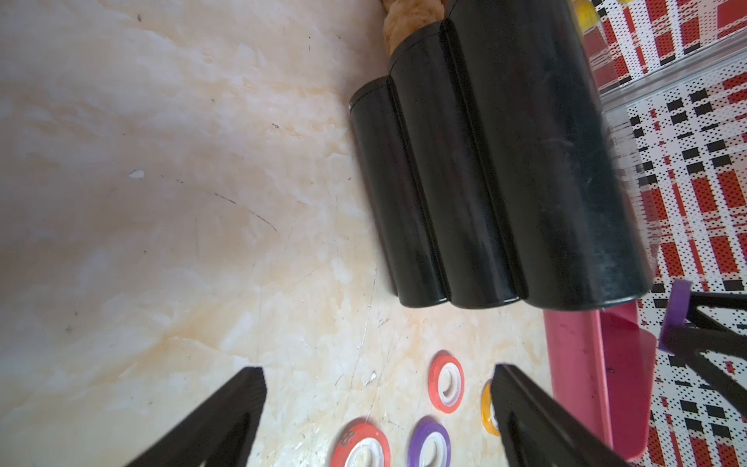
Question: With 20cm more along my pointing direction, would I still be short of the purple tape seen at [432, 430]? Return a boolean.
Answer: False

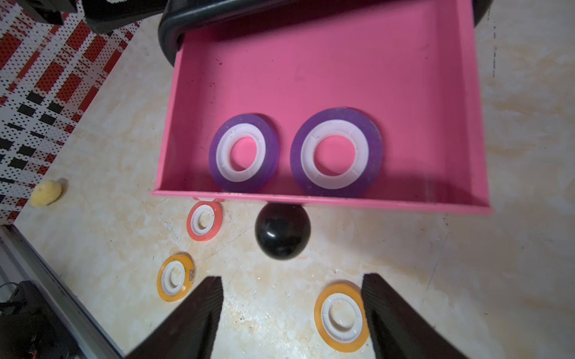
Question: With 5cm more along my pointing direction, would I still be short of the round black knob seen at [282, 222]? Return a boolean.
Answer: False

